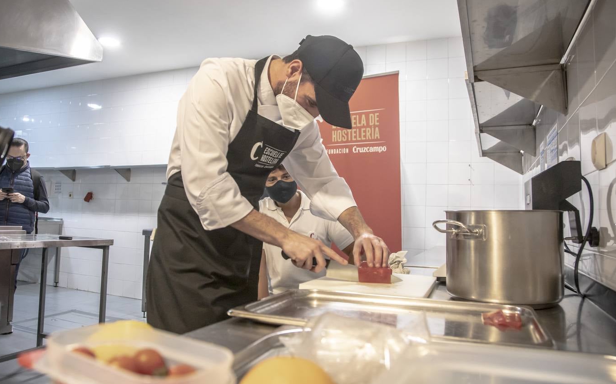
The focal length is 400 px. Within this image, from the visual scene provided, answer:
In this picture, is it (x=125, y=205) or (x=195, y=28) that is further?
(x=125, y=205)

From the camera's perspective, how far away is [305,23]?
364 cm

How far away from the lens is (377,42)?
3971 mm

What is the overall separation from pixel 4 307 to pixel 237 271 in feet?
7.75

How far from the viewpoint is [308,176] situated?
1.62m

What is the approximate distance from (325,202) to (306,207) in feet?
2.46

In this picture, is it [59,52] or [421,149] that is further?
[421,149]

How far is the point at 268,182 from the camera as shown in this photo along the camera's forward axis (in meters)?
2.27

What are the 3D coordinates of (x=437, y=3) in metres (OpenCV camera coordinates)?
(1.06, -1.54, 3.23)

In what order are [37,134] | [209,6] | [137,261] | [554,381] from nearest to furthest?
[554,381] < [209,6] < [137,261] < [37,134]

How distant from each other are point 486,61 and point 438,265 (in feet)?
3.13

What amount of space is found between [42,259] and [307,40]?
2724 millimetres

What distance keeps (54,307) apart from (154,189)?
1.67 metres

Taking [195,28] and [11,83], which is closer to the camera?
[195,28]

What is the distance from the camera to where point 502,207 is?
3.59 meters

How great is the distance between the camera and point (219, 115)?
1.12 meters

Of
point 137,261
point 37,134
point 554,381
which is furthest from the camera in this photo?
point 37,134

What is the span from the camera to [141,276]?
4.95m

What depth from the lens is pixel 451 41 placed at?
3816 mm

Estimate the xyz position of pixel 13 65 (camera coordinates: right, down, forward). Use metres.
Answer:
(-1.62, -0.70, 2.17)

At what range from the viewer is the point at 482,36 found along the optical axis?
3.73 ft

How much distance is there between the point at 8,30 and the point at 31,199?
239cm

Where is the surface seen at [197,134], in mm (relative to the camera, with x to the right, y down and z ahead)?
(-293, -153, 1045)
